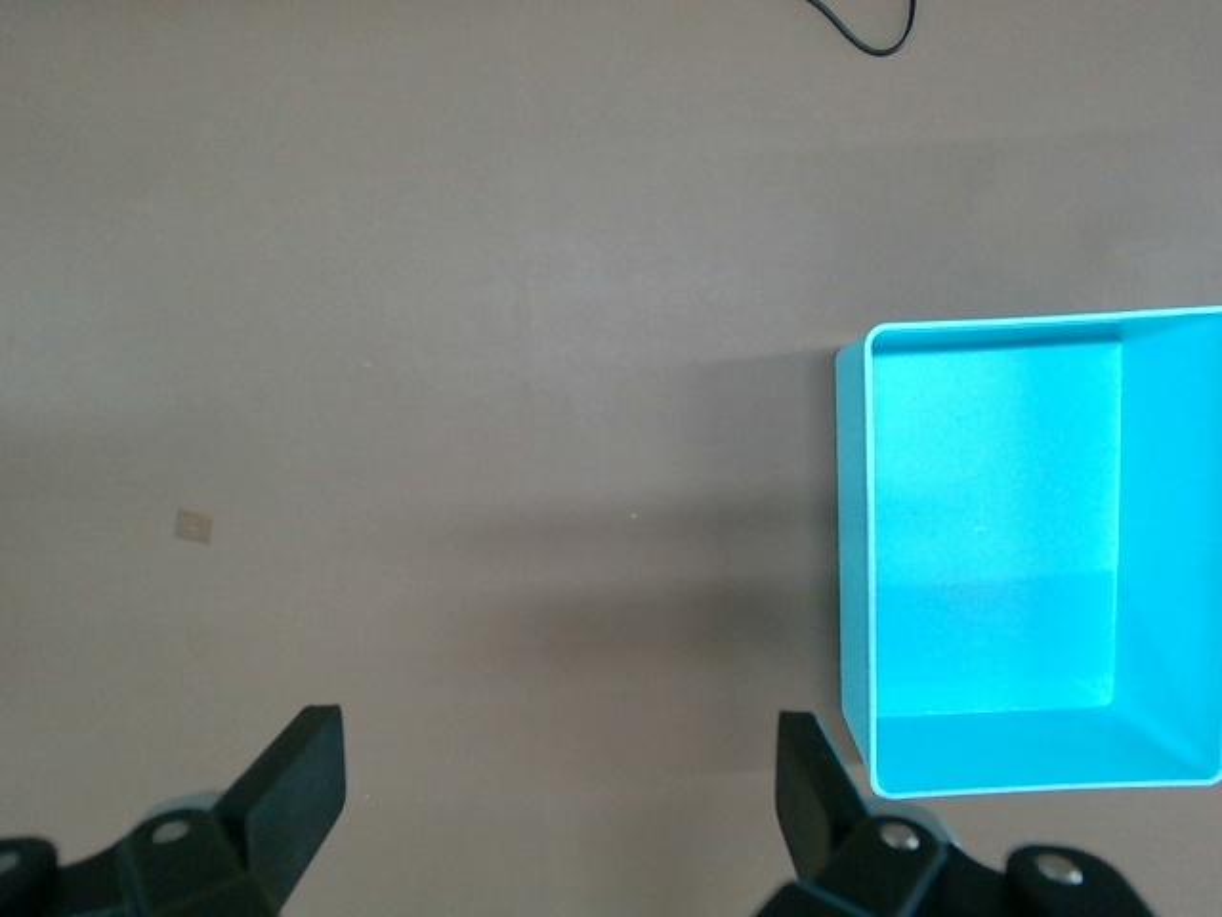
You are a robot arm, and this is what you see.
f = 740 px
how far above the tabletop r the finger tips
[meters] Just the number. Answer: 0.420
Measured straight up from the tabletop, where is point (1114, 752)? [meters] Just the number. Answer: 0.066
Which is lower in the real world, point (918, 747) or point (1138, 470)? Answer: point (1138, 470)
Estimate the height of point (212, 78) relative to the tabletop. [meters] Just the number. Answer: 0.000
